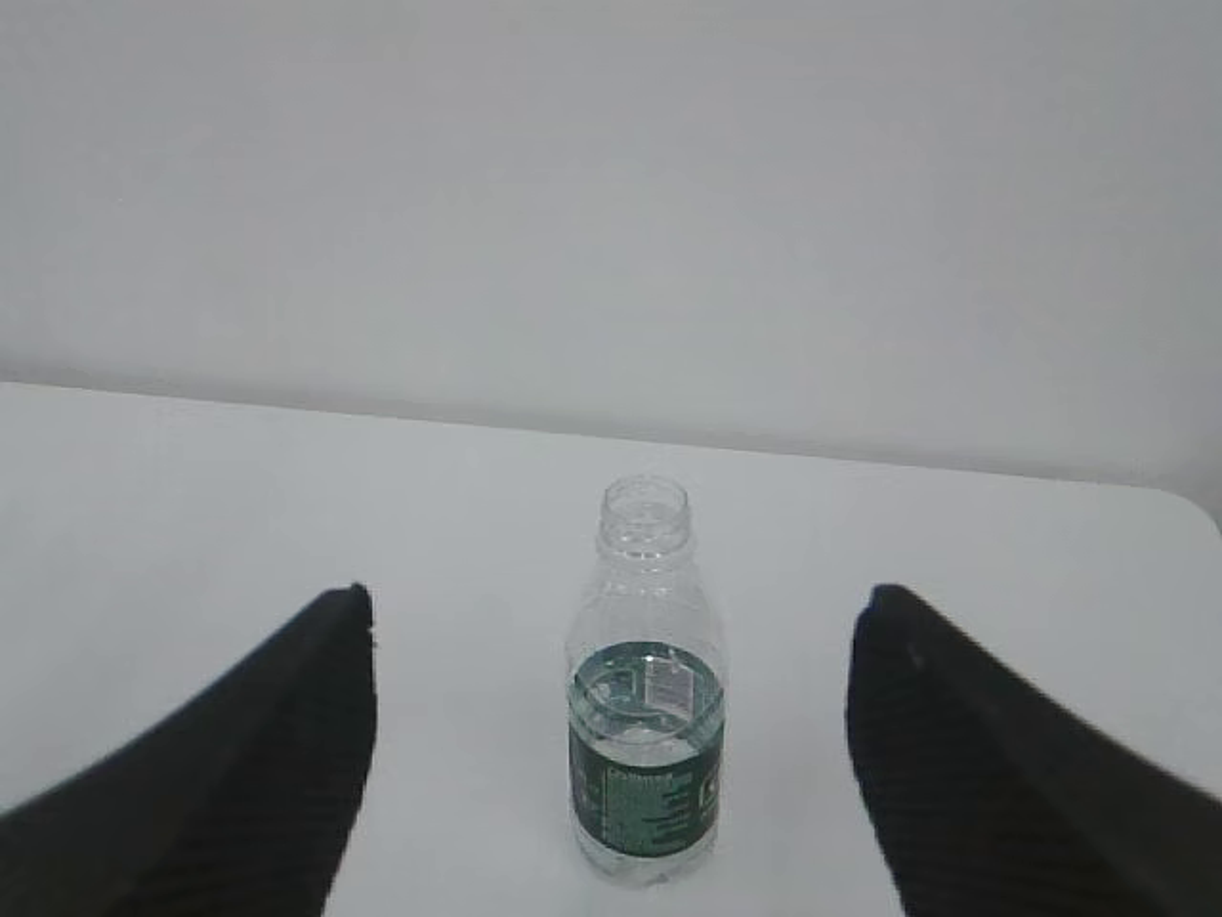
The real width of the bottle seen at [642, 648] is roughly 5.6 cm.
The distance from the camera to the bottle seen at [642, 648] comes out to 31.6 cm.
